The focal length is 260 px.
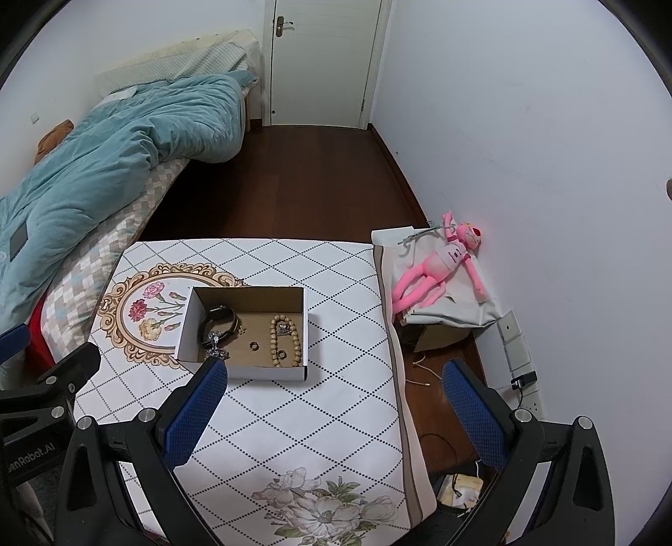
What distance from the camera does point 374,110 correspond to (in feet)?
5.888

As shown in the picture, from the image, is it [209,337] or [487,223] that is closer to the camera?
[209,337]

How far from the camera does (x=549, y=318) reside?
0.487 m

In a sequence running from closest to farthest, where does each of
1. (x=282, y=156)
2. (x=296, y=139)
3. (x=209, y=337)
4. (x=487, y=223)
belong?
(x=209, y=337) → (x=487, y=223) → (x=282, y=156) → (x=296, y=139)

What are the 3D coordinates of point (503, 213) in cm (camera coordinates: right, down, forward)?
(51.5, -22.0, 64.6)

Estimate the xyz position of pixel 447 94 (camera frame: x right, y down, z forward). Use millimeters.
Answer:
(482, -811, 801)

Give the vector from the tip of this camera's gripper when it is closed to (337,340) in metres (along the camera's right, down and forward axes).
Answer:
(0.005, 0.049, 0.273)

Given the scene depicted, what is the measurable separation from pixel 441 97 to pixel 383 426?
4.028 feet

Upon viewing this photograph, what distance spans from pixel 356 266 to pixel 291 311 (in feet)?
0.512

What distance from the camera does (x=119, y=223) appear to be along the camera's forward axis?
48.4 cm

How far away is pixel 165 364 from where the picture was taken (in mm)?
338

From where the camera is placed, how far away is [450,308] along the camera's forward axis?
2.361 ft

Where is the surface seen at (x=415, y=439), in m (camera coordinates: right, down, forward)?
(0.130, 0.244, 0.345)

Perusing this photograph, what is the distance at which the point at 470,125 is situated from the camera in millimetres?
715

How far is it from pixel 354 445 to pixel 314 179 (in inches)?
54.84

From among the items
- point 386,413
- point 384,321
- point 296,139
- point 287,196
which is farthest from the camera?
point 296,139

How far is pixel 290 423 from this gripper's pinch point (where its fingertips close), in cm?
25.3

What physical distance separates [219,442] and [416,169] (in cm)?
140.1

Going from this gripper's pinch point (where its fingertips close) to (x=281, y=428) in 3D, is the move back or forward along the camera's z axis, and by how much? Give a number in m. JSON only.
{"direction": "forward", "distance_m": 0.185}

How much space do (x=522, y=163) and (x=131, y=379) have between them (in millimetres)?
1015

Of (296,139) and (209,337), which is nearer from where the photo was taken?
(209,337)

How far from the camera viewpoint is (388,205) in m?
1.348

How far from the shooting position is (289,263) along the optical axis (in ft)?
1.576

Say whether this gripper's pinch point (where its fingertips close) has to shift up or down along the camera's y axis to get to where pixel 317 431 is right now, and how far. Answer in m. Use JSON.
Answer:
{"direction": "down", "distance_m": 0.163}

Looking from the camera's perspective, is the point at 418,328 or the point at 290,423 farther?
the point at 418,328

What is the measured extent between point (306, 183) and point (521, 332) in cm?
126.8

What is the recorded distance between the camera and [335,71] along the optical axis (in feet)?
5.003
